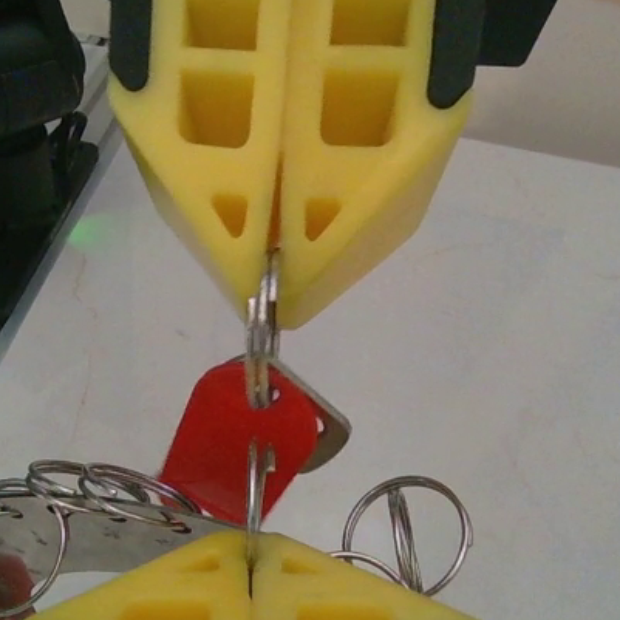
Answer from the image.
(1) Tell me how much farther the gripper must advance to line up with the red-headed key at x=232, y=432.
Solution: 1.4 centimetres
